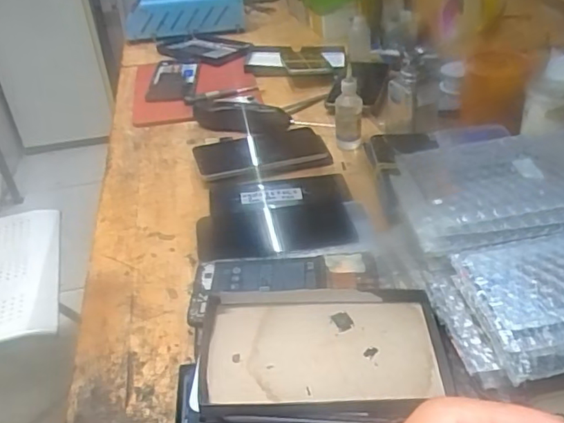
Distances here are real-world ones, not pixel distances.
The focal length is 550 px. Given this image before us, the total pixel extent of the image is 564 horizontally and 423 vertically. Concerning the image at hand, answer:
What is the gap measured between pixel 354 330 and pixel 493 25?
541 mm

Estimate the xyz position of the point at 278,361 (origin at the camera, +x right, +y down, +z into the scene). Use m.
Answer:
(-0.003, 0.107, 0.392)

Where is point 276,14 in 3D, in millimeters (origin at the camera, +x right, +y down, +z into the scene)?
(-11, -420, 1176)

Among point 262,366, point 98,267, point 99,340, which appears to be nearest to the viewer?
point 262,366

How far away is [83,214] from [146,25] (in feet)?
3.170

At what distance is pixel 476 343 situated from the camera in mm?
354

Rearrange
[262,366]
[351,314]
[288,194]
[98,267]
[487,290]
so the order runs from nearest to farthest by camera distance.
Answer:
[487,290]
[262,366]
[351,314]
[98,267]
[288,194]

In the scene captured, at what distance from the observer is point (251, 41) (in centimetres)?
104.0

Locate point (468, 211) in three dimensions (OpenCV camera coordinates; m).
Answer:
(0.131, 0.000, 0.383)

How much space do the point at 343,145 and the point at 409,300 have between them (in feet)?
1.057

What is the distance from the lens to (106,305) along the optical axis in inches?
19.90

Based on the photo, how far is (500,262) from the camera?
0.368 m

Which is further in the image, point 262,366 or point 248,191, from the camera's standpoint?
point 248,191

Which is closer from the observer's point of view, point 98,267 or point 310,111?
point 98,267

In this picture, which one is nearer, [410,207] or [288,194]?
[410,207]

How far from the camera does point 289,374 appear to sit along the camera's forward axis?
1.267 ft

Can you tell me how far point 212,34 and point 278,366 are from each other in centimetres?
82.1

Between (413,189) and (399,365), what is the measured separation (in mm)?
130

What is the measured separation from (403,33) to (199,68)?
1.207 feet

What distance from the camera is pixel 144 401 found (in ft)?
1.388

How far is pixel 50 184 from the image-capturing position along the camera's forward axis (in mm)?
1827

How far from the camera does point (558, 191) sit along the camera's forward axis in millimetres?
395

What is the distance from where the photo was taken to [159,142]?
757 mm
